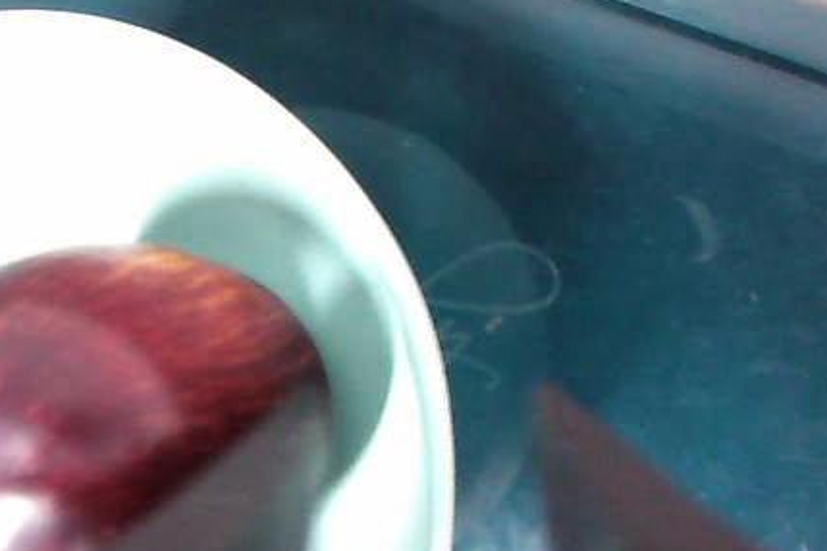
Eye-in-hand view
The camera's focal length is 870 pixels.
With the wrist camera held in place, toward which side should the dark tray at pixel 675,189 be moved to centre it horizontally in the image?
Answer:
Left
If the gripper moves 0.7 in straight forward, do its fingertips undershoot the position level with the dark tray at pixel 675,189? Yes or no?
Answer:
Yes
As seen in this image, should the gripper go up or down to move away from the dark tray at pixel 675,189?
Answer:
Down
